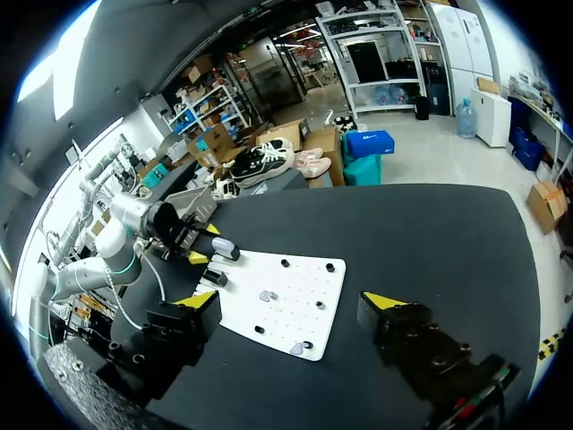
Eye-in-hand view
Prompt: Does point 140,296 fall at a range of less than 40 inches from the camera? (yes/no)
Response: yes

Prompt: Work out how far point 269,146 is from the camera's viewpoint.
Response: 32.7 inches

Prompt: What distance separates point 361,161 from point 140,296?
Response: 55.4 inches

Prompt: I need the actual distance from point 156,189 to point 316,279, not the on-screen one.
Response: 70.7 inches

